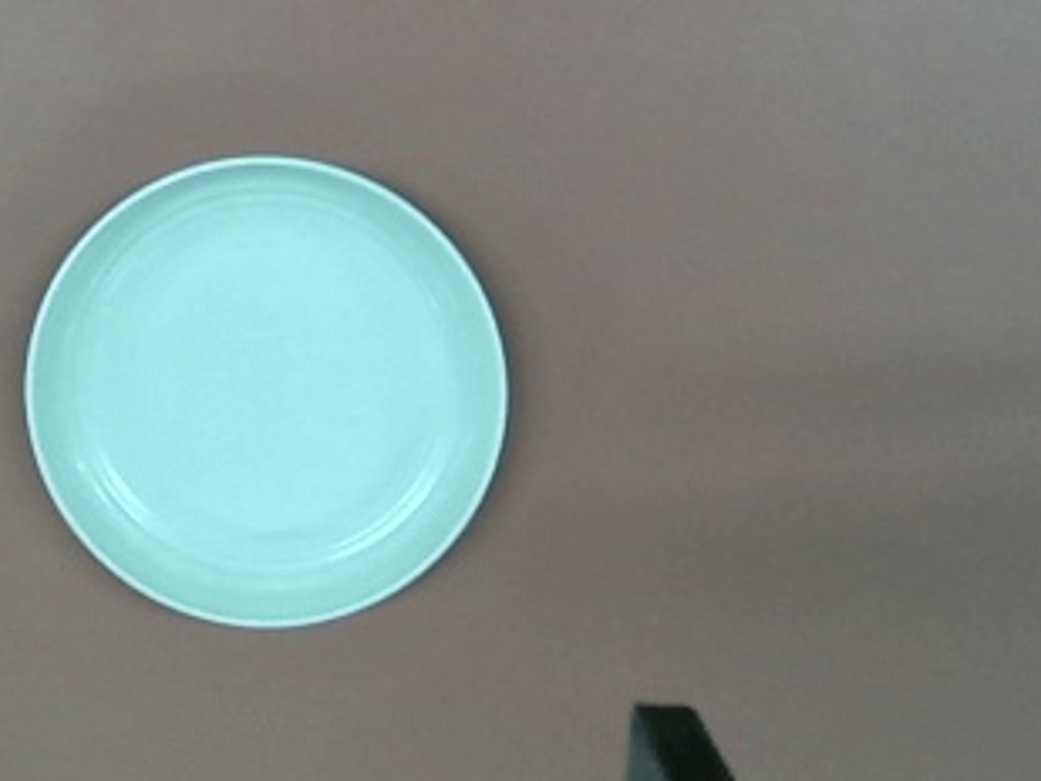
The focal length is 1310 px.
For the blue plate, is its width over 90 mm? Answer in JSON. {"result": true}
If I'm looking through this camera, how far away is the blue plate? In millimetres, please. Answer in JSON. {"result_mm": 557}
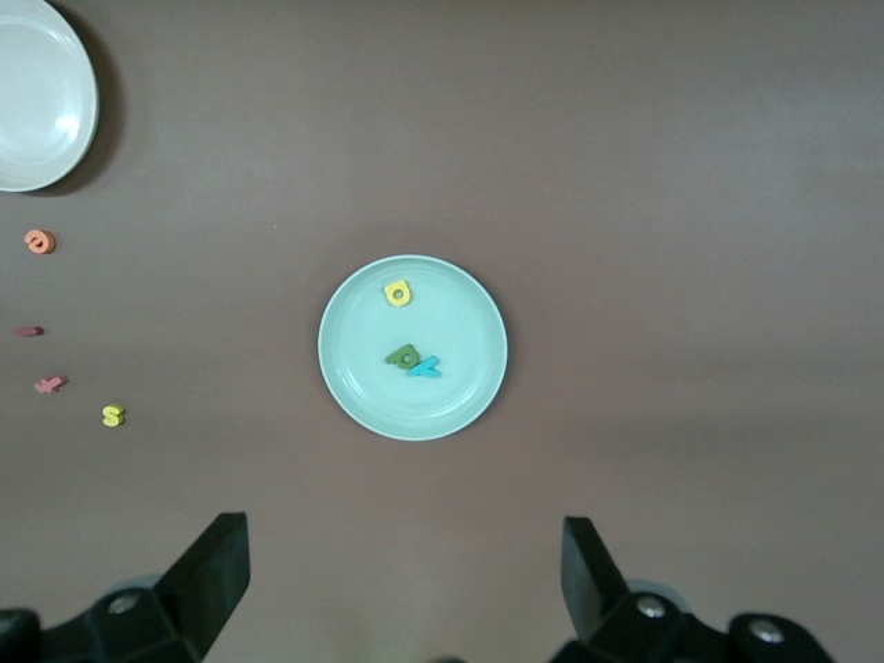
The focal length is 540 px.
If I'm looking through this camera, how far away is the blue plate? In millimetres, please. Answer in JSON. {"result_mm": 571}
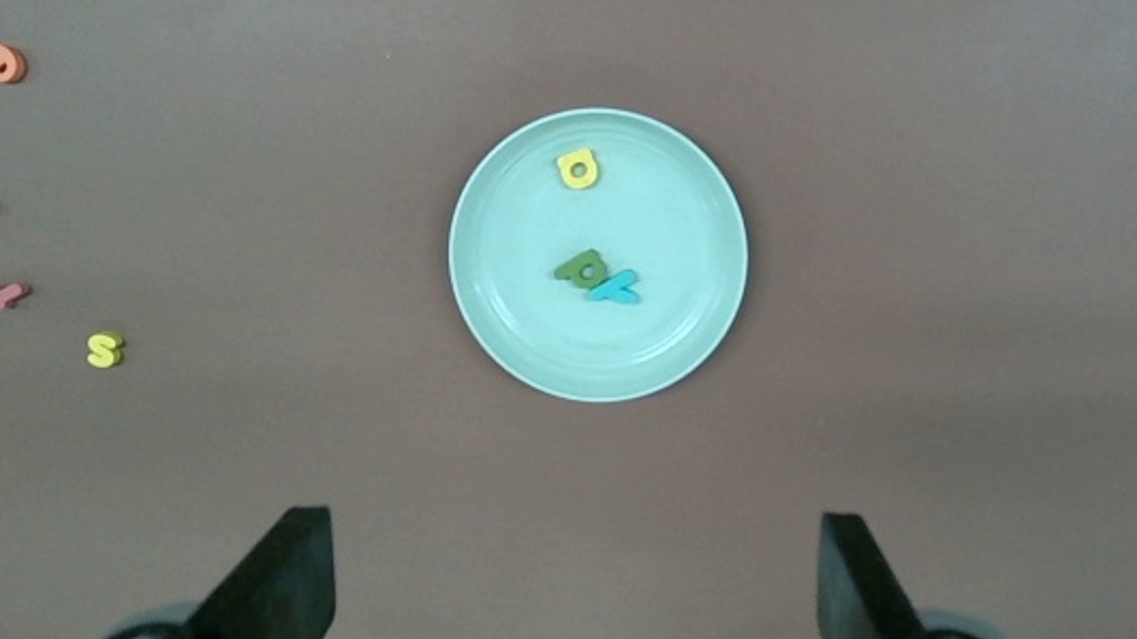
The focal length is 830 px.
If I'm looking through this camera, how far away is the blue plate? In millimetres, please. Answer in JSON. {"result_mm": 564}
